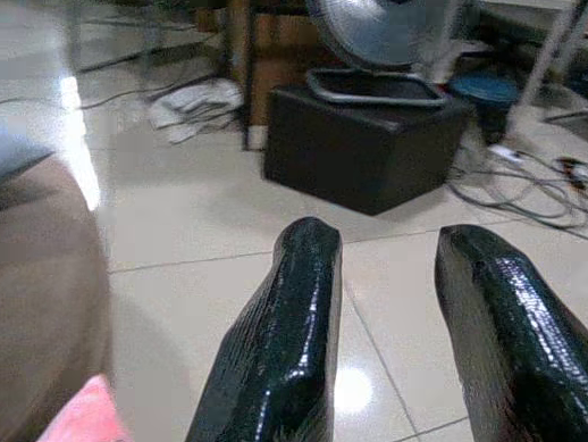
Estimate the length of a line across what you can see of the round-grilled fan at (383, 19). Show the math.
True span ≈ 35.7 cm
Edge pixels: (313, 19), (453, 19)
Span in pixels = 453 − 313 = 140 px
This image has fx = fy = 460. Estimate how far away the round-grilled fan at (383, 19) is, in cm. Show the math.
Distance from the camera = focal length × true span ÷ span in pixels = 460 × 35.7 ÷ 140 = 117.3 cm
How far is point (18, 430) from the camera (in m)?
0.481
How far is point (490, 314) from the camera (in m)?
0.068
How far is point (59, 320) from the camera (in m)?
0.550
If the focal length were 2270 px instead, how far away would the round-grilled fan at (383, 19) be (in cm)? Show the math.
Distance from the camera = focal length × true span ÷ span in pixels = 2270 × 35.7 ÷ 140 = 578.9 cm
